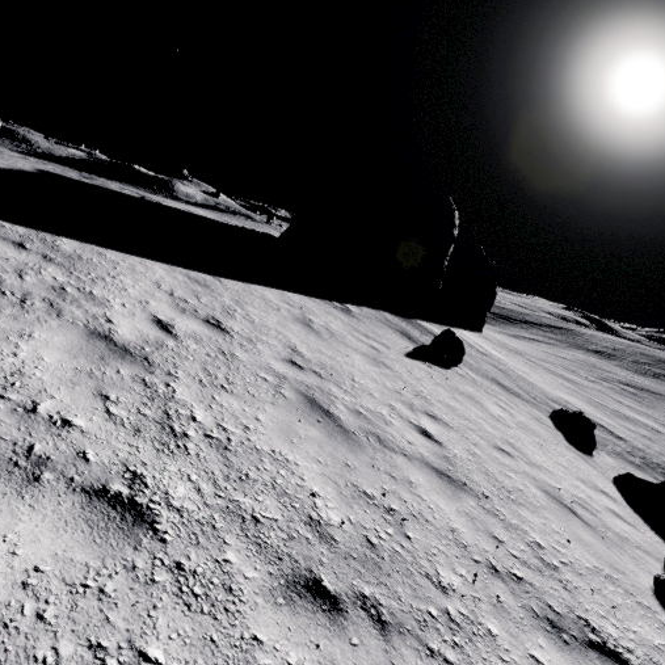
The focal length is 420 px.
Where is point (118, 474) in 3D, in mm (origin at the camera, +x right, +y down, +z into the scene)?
(-1452, 959, 3019)

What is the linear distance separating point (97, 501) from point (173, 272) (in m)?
6.26

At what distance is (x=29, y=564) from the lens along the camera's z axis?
222cm

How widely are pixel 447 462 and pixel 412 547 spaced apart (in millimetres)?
2373

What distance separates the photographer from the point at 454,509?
4830 mm

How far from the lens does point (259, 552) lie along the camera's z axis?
9.73 feet

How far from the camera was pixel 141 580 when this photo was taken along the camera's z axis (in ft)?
7.92

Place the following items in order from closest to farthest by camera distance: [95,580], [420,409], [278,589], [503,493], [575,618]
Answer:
1. [95,580]
2. [278,589]
3. [575,618]
4. [503,493]
5. [420,409]

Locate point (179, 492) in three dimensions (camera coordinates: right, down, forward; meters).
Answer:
(-1.08, 1.13, 3.12)

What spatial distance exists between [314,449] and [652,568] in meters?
5.35

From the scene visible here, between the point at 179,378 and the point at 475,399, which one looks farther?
the point at 475,399

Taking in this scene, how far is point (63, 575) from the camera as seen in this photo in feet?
7.38

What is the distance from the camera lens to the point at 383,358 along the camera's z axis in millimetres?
9961

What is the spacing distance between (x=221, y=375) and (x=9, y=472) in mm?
2637

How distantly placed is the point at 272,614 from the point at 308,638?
0.81ft

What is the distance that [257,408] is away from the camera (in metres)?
4.86

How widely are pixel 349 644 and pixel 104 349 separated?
3457 millimetres

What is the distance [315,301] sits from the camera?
12.9 metres

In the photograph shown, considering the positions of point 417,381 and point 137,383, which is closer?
point 137,383

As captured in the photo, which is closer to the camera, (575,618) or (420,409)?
(575,618)

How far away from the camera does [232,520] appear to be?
3125 mm

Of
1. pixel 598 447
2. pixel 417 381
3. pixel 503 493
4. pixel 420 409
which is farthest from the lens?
pixel 598 447

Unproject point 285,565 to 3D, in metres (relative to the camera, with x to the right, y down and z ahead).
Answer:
(-0.31, 1.56, 2.97)
